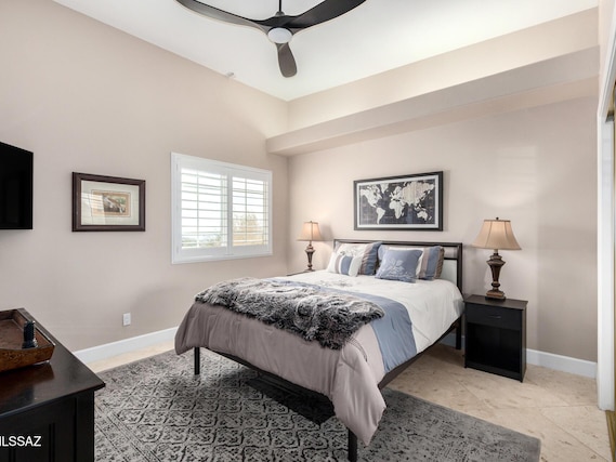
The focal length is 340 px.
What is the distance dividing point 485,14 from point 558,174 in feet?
5.44

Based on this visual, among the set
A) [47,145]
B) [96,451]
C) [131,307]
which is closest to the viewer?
[96,451]

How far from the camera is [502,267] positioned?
353 cm

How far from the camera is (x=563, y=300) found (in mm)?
3248

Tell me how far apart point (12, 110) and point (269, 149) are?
3.02 metres

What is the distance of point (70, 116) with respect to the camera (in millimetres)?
3095

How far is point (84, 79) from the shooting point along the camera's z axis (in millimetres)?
3188

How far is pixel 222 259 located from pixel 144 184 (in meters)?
1.38

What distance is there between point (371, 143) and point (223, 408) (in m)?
3.52

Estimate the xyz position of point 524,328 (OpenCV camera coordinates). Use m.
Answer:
(1.85, 0.83, 2.97)

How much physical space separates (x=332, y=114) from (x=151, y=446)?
4448 mm

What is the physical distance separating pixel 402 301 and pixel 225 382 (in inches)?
63.2

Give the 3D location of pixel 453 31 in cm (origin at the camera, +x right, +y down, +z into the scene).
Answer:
(149, -206, 355)

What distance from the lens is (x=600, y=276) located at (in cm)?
253

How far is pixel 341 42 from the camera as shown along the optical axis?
374 centimetres

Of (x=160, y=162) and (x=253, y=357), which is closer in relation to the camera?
(x=253, y=357)

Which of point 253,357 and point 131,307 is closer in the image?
point 253,357

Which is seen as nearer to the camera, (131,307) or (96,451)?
(96,451)

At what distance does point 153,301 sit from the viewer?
12.4 ft

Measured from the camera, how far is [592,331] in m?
3.11

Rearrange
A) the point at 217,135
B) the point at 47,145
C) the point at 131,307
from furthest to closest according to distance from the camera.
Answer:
the point at 217,135 > the point at 131,307 > the point at 47,145

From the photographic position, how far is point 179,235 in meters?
3.97

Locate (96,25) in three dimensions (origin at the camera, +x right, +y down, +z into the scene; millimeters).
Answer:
(-2102, -2044, 3275)
